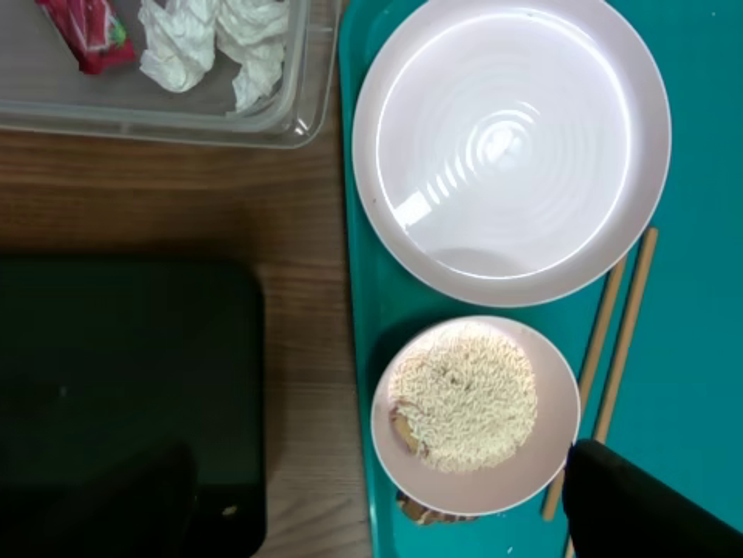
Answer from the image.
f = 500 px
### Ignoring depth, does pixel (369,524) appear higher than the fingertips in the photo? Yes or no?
No.

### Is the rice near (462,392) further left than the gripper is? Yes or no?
No.

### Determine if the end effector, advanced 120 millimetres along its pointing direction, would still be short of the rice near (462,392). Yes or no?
Yes.

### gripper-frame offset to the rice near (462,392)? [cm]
The TCP reaches the rice near (462,392) after a tool-frame translation of 5.0 centimetres right, 12.8 centimetres down and 17.9 centimetres forward.

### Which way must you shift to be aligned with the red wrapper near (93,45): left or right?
Measured against the claw, the red wrapper near (93,45) lies left.

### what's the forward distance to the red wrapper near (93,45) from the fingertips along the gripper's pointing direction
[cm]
The forward distance from the fingertips along the gripper's pointing direction to the red wrapper near (93,45) is 21.0 centimetres.

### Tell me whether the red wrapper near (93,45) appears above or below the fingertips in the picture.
The red wrapper near (93,45) appears above the fingertips in the picture.

